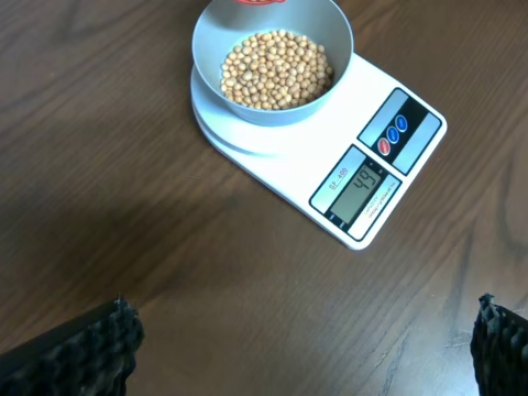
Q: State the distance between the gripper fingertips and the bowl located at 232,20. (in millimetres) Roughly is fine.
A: 276 mm
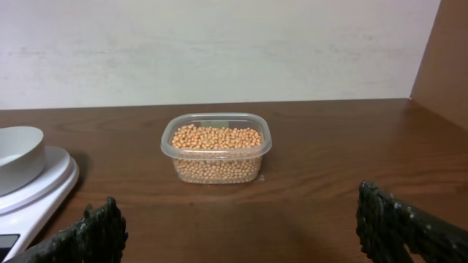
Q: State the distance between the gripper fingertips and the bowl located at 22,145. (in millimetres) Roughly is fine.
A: 416 mm
